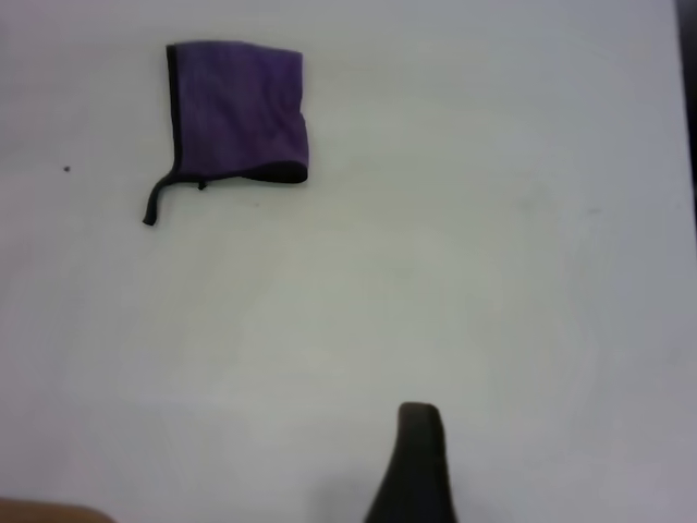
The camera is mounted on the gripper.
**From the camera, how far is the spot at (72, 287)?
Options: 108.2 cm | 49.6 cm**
49.6 cm

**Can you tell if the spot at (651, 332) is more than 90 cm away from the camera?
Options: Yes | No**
No

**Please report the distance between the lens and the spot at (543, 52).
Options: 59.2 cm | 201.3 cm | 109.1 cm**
59.2 cm

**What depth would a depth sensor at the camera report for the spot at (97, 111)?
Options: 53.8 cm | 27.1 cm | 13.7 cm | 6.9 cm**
53.8 cm

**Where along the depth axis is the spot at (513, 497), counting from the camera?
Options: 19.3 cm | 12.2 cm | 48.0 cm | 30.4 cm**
48.0 cm

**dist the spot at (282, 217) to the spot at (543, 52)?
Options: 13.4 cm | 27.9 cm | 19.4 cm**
27.9 cm

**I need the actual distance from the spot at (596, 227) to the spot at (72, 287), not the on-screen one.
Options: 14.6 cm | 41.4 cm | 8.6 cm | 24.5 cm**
41.4 cm

